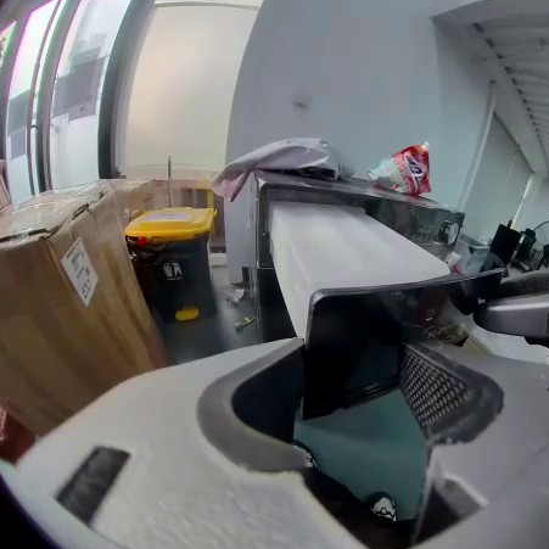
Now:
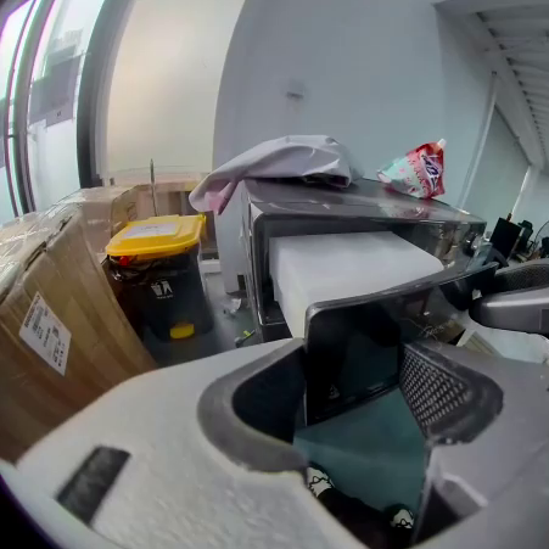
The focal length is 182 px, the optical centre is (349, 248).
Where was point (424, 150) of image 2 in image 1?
[408, 152]
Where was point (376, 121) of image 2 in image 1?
[375, 128]
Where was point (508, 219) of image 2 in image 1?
[508, 226]
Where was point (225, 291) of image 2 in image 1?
[230, 282]
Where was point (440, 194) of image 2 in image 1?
[425, 192]
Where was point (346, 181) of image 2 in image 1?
[334, 175]
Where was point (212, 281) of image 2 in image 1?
[218, 273]
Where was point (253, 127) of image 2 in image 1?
[263, 132]
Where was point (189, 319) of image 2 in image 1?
[194, 303]
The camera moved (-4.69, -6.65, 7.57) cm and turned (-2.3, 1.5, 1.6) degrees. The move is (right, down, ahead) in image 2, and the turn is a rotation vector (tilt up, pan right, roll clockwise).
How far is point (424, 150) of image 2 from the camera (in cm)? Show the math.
Same point in image 1: (408, 152)
Lens distortion: too large to triangulate
Depth ≈ 52.1 cm
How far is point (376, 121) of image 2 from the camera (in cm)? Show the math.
Same point in image 1: (375, 128)
Lens distortion: too large to triangulate
Depth ≈ 103.3 cm
